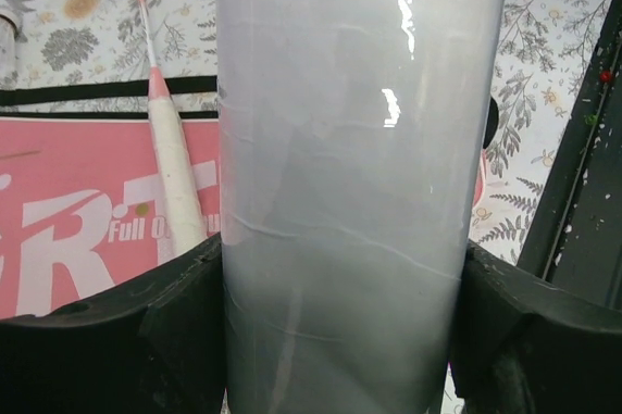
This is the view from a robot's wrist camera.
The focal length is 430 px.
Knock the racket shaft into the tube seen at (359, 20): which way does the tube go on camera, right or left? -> right
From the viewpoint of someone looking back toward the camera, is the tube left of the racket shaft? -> yes
